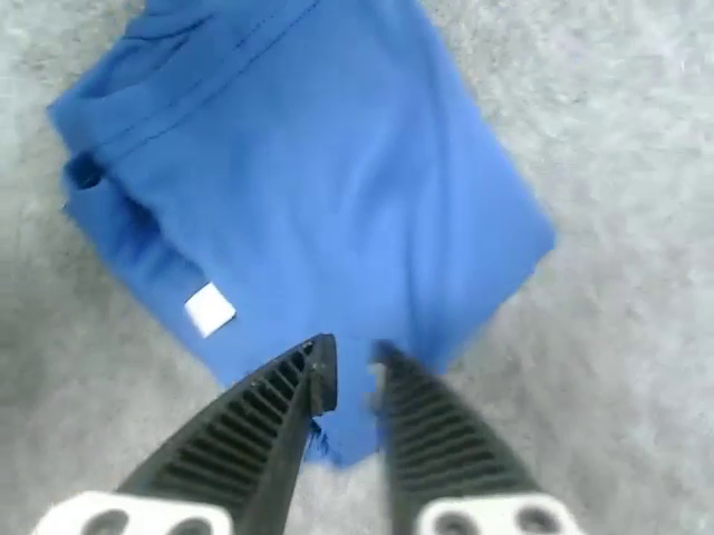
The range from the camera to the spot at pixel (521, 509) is 0.07 meters.
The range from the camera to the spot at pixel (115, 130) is 0.18 meters.
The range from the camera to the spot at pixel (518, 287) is 0.22 meters.
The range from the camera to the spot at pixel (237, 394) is 0.10 meters.
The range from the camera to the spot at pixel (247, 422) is 0.10 meters.
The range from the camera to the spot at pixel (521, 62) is 0.22 meters.
